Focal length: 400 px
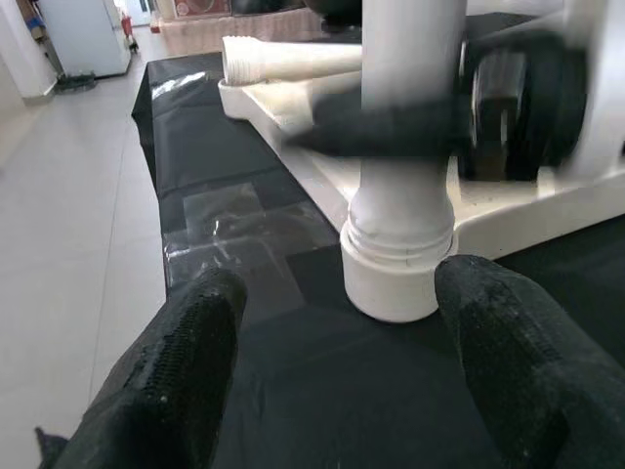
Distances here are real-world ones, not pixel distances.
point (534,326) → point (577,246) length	0.238 meters
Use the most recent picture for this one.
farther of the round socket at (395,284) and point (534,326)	the round socket at (395,284)
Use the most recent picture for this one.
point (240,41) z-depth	0.409 meters
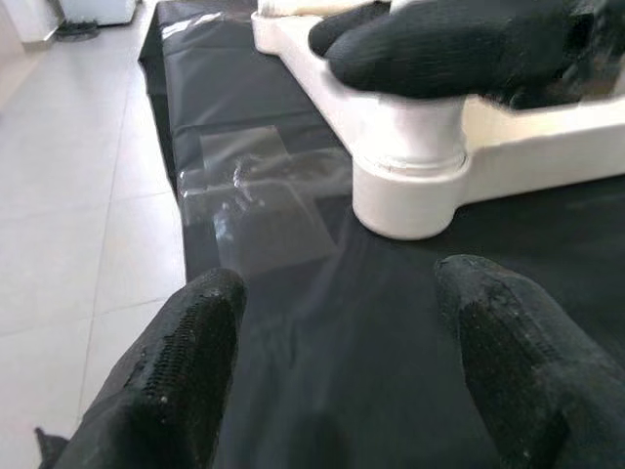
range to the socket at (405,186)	0.193 meters
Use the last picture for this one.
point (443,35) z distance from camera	0.103 meters
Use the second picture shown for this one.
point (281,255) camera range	0.211 meters
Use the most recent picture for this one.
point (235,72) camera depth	0.426 meters
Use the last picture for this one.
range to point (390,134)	0.187 meters
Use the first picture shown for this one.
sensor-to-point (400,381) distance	0.191 meters
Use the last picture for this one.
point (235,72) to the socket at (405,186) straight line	0.307 meters
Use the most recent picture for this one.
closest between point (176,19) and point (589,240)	point (589,240)
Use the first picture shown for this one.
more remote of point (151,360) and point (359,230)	point (359,230)
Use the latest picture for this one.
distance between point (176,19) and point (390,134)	0.558 meters
